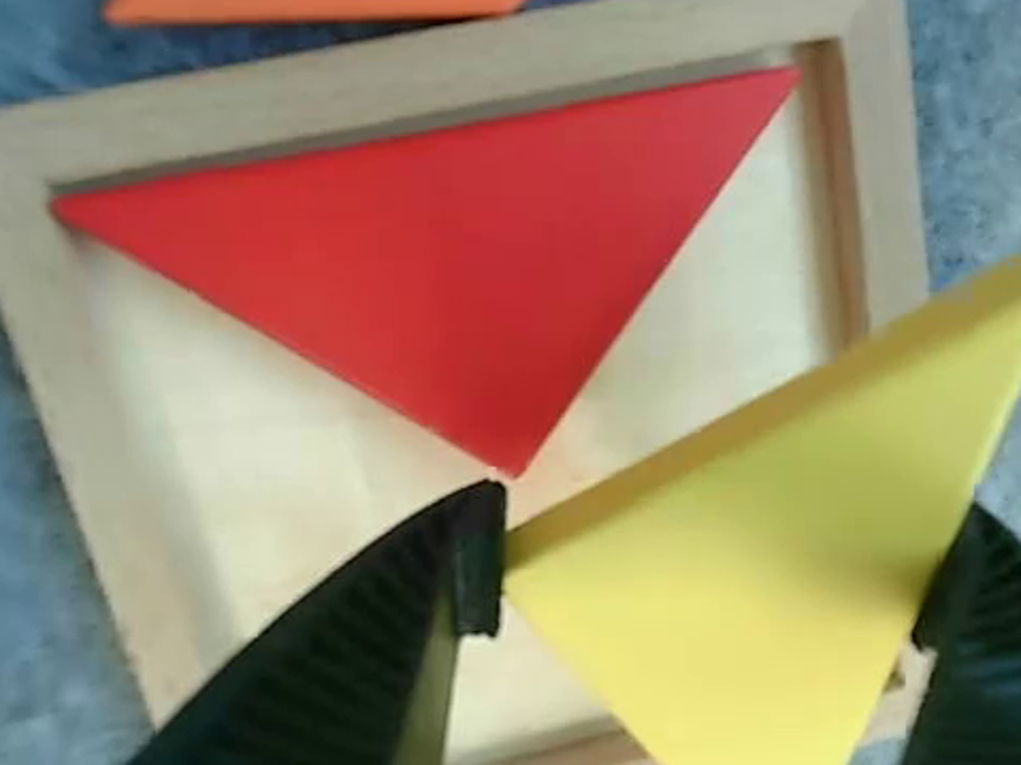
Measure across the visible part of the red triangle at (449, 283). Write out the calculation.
True size ~ 4.4 cm
Opposite edges: (423, 135), (481, 458)
Size in the image = sqrt((481 - 423)**2 + (458 - 135)**2) = 328 px
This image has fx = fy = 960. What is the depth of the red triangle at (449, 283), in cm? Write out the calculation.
Distance = focal length * true size / size in the image = 960 * 4.4 / 328 = 12.9 cm
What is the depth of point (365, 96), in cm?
11.7
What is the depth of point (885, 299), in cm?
13.7
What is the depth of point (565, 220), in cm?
12.5
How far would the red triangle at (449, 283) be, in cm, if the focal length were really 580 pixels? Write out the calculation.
Distance = focal length * true size / size in the image = 580 * 4.4 / 328 = 7.8 cm
